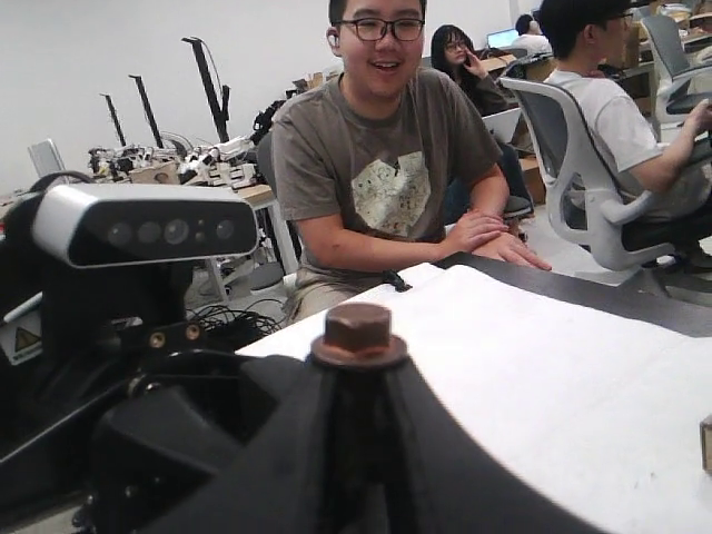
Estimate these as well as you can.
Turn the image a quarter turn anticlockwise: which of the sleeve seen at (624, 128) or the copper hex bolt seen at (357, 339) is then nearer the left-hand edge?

The sleeve

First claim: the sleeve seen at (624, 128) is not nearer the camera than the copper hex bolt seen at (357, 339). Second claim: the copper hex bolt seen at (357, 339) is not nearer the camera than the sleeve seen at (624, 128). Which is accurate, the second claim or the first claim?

The first claim

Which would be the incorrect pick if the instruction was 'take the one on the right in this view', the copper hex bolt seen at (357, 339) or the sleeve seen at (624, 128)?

The copper hex bolt

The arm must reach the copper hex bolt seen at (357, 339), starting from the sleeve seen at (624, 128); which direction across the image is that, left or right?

Left

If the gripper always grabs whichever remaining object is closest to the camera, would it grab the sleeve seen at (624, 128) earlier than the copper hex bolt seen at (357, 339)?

No

